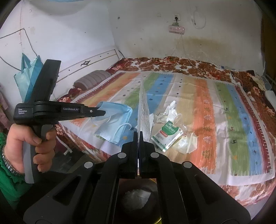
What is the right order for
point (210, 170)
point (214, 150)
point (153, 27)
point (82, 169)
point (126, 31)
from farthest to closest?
point (126, 31) > point (153, 27) > point (214, 150) > point (210, 170) > point (82, 169)

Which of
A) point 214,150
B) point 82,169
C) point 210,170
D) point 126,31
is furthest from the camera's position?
point 126,31

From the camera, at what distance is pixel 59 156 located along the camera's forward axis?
26.34 inches

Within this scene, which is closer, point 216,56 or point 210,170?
point 210,170

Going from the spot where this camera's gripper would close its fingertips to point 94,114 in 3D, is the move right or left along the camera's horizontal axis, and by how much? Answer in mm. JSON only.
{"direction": "left", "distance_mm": 85}

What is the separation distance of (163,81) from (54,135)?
803mm

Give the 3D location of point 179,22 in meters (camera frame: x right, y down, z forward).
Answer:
(0.486, -0.989, 0.830)

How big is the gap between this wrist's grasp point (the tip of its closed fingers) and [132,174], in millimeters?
64

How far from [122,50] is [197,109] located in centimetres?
144.3

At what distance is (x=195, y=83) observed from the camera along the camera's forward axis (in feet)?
2.397

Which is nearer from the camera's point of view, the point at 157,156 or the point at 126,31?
the point at 157,156

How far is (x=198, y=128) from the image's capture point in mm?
405

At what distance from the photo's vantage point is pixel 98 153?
43.2 cm

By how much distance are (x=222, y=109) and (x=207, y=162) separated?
0.354m

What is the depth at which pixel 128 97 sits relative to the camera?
684 mm

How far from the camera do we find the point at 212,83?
72.0cm

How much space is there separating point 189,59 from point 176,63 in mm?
183

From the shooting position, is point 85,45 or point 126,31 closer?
point 85,45

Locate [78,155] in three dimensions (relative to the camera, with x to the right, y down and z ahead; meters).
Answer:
(-0.604, 0.489, 0.901)

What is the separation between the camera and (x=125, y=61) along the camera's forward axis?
4.501 feet

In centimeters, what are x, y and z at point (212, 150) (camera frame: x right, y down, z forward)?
(28.6, 15.7, 30.5)

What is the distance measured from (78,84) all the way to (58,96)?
262mm

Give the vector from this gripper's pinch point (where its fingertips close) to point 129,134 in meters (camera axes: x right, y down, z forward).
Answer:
(-0.036, 0.072, 0.317)

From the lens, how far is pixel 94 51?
3.868 ft

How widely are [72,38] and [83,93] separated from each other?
776 millimetres

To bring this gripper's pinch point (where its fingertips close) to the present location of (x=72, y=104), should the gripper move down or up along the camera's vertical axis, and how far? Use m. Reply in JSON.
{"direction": "up", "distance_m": 0.043}

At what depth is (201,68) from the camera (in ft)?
2.995
